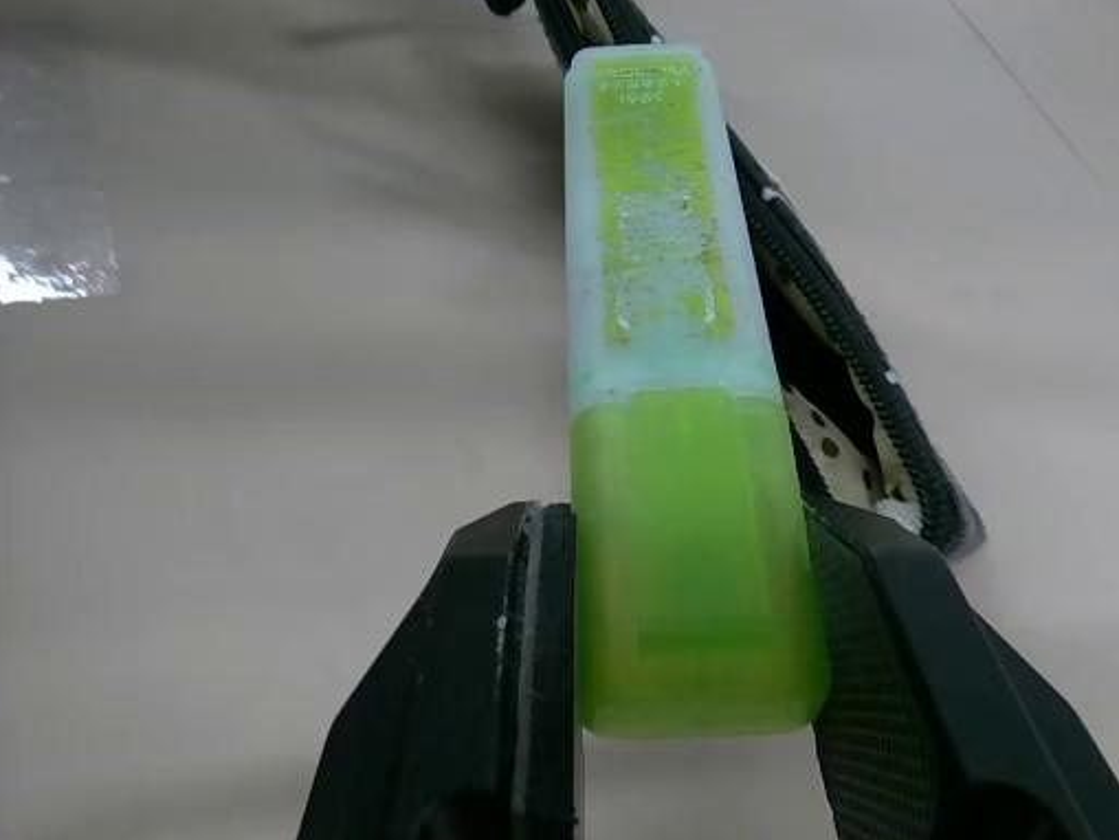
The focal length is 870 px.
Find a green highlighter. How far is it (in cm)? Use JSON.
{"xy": [695, 590], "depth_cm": 8.2}
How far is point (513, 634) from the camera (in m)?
0.07
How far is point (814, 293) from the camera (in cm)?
19.4
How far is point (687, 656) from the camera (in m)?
0.08
